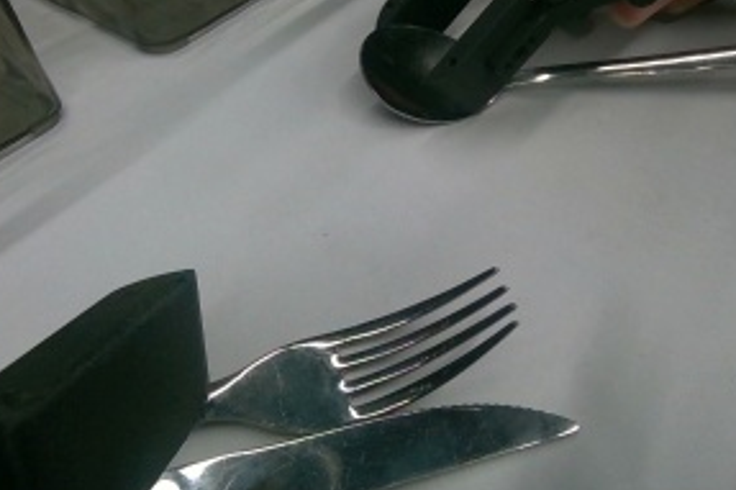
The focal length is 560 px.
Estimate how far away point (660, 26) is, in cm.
24.3
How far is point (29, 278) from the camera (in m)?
0.142
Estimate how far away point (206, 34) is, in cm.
21.2
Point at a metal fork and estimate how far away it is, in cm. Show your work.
Position in the image: (296, 396)
Opposite edges: (217, 422), (509, 315)
Apparent span = √((509 - 217)² + (422 - 315)²) = 311 px
True span ≈ 7.5 cm
Distance from the camera = focal length × true span / apparent span = 560 × 7.5 / 311 = 13.5 cm
